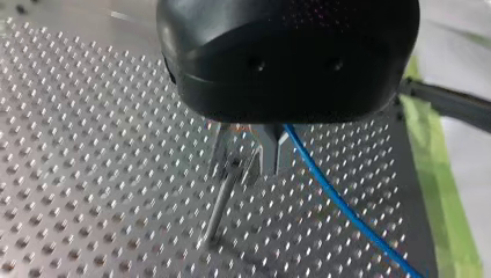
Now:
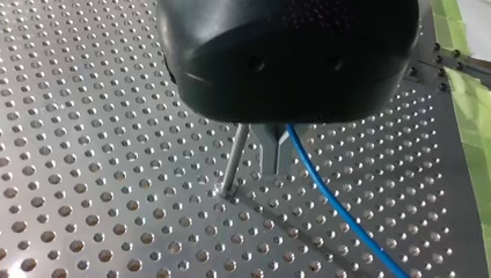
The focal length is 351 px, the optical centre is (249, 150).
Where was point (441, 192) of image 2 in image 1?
[400, 220]
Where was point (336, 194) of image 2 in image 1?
[308, 232]
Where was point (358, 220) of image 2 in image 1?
[329, 255]
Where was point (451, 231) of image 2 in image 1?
[409, 256]
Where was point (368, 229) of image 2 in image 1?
[338, 264]
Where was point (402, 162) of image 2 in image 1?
[364, 195]
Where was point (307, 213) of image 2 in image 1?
[283, 256]
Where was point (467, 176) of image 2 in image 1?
[422, 202]
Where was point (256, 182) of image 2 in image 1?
[237, 229]
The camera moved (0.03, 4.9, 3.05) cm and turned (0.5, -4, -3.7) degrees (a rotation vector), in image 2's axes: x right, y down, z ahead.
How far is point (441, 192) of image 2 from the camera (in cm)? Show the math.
Same point in image 1: (400, 220)
Lens distortion: small
Without the rotation = (400, 220) rotated by (-0.5, 4, 3.7) degrees = (425, 236)
Shift in y = 236 − 192 = 44 px
Pixels from centre = 236 − 150 = 86 px
Depth = (focal length × move down − pixels from centre × move ahead) ÷ shift = (351 × 4.9 − 86 × 3.05) ÷ 44 = (1719.9 − 262.3) ÷ 44 = 1457.6 ÷ 44 = 33.1 cm
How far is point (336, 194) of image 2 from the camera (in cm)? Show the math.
Same point in image 1: (308, 232)
Lens distortion: small
Without the rotation = (308, 232) rotated by (-0.5, 4, 3.7) degrees = (328, 241)
Shift in y = 241 − 194 = 47 px
Pixels from centre = 241 − 150 = 91 px
Depth = (focal length × move down − pixels from centre × move ahead) ÷ shift = (351 × 4.9 − 91 × 3.05) ÷ 47 = (1719.9 − 277.55) ÷ 47 = 1442.35 ÷ 47 = 30.7 cm
